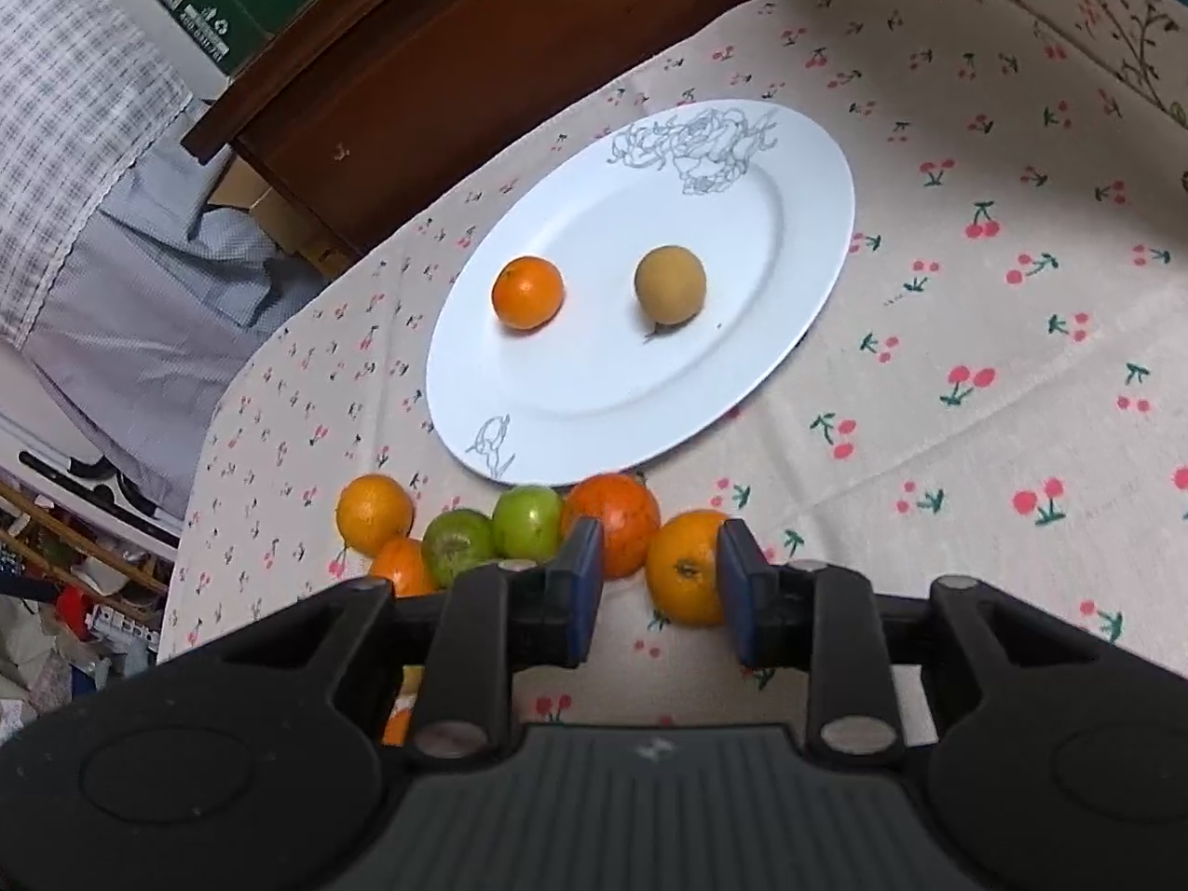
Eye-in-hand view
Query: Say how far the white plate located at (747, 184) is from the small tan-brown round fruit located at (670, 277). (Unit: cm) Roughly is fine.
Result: 7
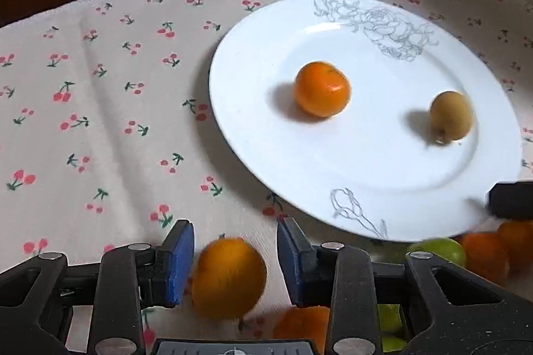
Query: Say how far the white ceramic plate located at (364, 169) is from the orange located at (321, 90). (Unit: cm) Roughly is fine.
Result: 5
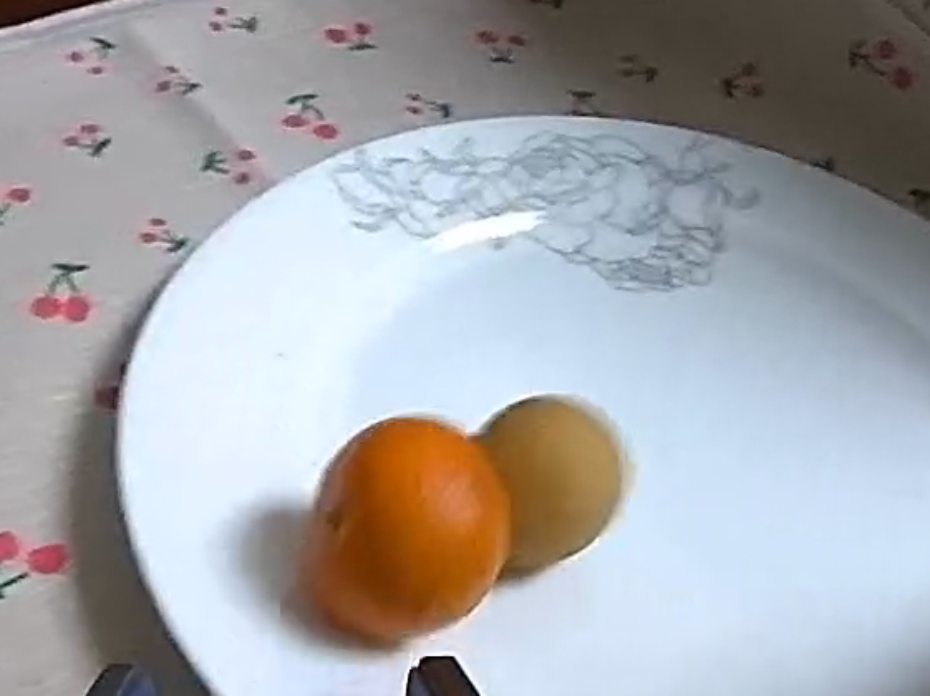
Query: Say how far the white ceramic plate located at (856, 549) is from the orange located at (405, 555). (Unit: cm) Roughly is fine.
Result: 9
